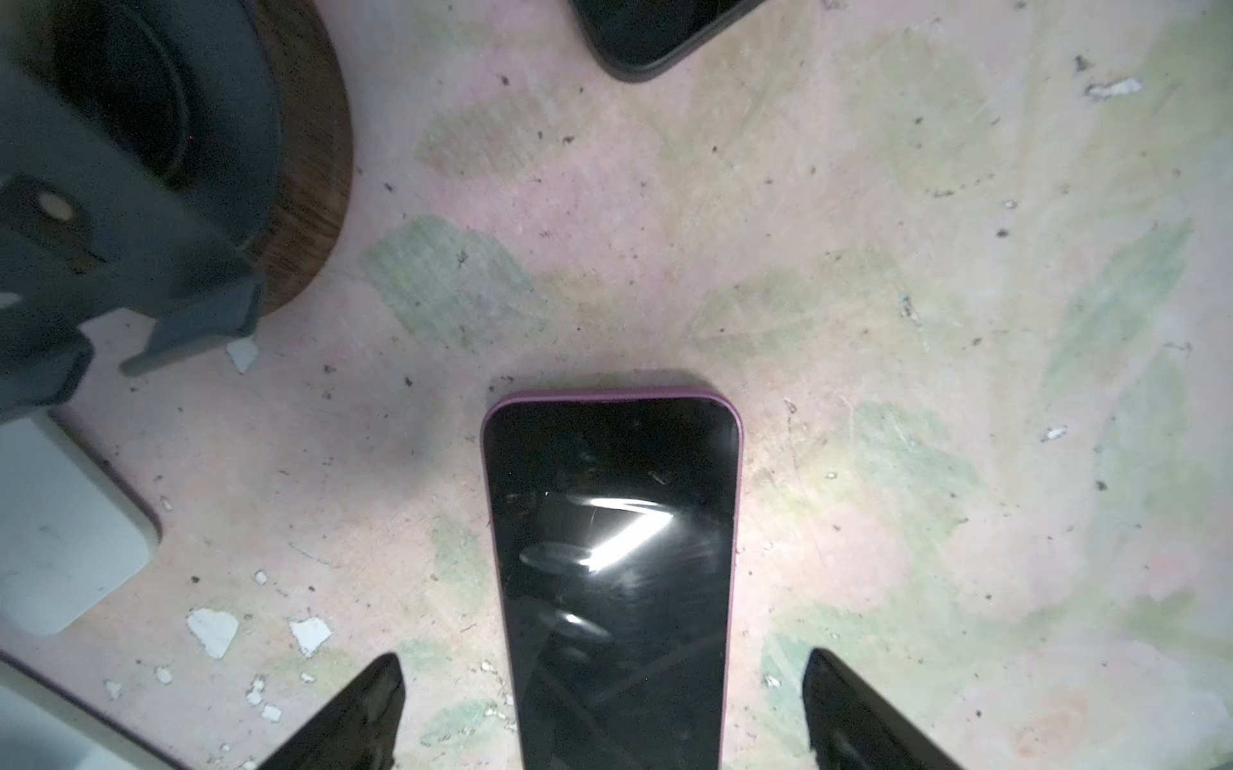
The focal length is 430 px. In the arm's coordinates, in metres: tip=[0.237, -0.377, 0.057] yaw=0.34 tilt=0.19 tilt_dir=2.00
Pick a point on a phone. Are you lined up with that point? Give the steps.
Phone: at (611, 566)
Going straight down, the gripper lands at: (605, 562)
Offset right in the image ≈ 0.003 m
Offset up in the image ≈ -0.001 m
Image right, in the arm's axes = (cos(yaw), sin(yaw)) = (cos(0.34), sin(0.34)) = (0.943, 0.333)
Image up, in the arm's axes = (-sin(yaw), cos(yaw)) = (-0.333, 0.943)
Move = offset right × image right + offset up × image up = 0.003 × (0.943, 0.333) + (-0.001) × (-0.333, 0.943) = (0.003, 0.000) m
New position = tip + move = (0.237, -0.377) + (0.003, 0.000) = (0.240, -0.377) m
Length of the move = √(0.003² + 0.000²) = 0.003 m
Lined up (within 0.02 m)? 0.003 < 0.02, so yes
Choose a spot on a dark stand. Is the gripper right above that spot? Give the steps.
Dark stand: at (200, 168)
Going straight down, the gripper lands at: (605, 562)
Offset right in the image ≈ -0.088 m
Offset up in the image ≈ 0.098 m
Image right, in the arm's axes = (cos(yaw), sin(yaw)) = (cos(0.34), sin(0.34)) = (0.943, 0.333)
Image up, in the arm's axes = (-sin(yaw), cos(yaw)) = (-0.333, 0.943)
Move = offset right × image right + offset up × image up = -0.088 × (0.943, 0.333) + 0.098 × (-0.333, 0.943) = (-0.116, 0.063) m
New position = tip + move = (0.237, -0.377) + (-0.116, 0.063) = (0.121, -0.314) m
Length of the move = √((-0.116)² + 0.063²) = 0.132 m
Lined up (within 0.02 m)? 0.132 ≥ 0.02, so no
